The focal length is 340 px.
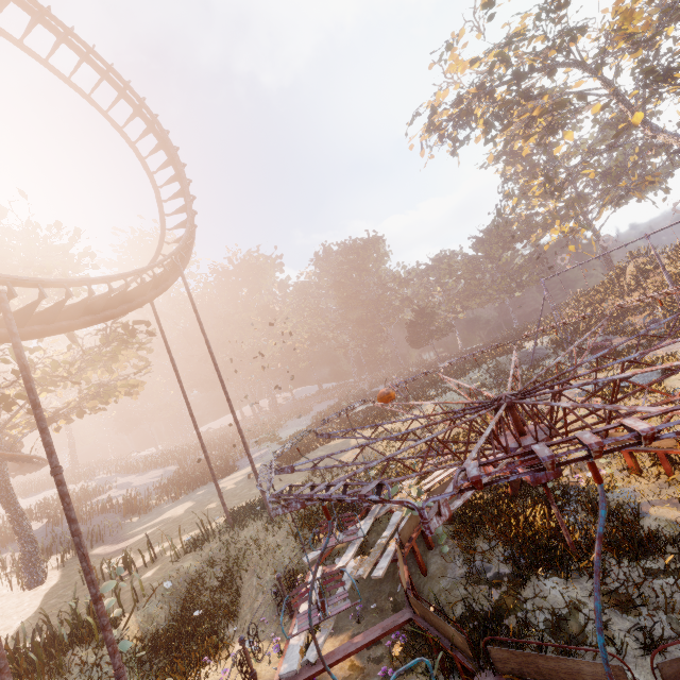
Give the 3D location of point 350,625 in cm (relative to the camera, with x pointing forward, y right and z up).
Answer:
(816, 24, -685)

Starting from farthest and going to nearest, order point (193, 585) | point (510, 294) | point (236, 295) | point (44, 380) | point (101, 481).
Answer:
point (236, 295) → point (510, 294) → point (101, 481) → point (44, 380) → point (193, 585)

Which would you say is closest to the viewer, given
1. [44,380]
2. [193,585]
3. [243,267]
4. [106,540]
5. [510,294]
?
[193,585]

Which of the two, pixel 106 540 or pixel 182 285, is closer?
pixel 106 540

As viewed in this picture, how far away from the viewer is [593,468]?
234 centimetres

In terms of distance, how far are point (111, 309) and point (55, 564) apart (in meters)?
16.5

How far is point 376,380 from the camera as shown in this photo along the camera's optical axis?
190ft

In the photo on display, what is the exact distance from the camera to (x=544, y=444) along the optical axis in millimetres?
2496

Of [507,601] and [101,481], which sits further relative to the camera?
[101,481]

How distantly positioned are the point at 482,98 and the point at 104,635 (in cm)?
3669

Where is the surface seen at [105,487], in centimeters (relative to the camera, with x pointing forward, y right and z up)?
(3294, -2270, -1426)

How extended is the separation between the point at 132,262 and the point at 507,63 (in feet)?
213

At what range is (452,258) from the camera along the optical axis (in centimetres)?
6806

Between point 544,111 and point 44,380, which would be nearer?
point 44,380

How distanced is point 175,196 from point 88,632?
1773cm

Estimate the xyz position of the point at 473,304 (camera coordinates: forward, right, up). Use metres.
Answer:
(62.34, 24.45, 6.53)

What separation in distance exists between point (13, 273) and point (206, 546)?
16.0 metres

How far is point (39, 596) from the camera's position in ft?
49.7

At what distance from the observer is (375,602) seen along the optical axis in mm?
8562

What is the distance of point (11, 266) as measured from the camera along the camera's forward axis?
53.1 feet

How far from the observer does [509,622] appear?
6.18 metres

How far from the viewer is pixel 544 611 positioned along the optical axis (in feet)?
19.6

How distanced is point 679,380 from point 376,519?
13.4m
